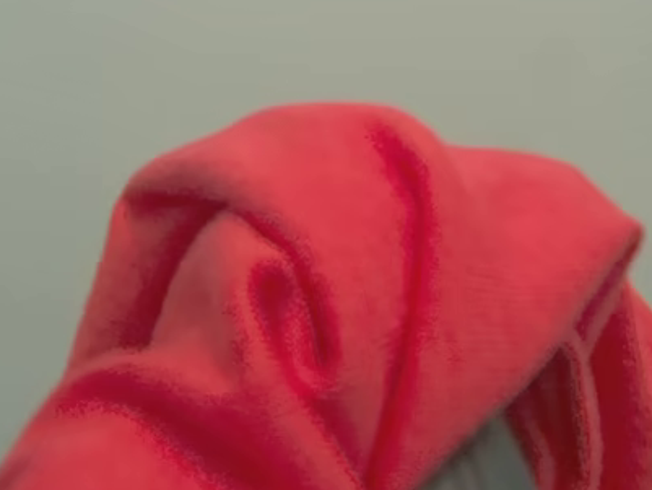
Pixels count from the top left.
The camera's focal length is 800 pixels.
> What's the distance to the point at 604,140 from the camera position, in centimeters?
Estimated at 56.0cm.
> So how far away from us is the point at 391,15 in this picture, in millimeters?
551mm or so.
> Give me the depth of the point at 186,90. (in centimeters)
The point at 186,90 sits about 60.5cm away.
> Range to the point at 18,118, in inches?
That's 25.4in.
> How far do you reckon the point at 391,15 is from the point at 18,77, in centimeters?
It comes to 30.9cm.
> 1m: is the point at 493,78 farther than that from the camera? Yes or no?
no
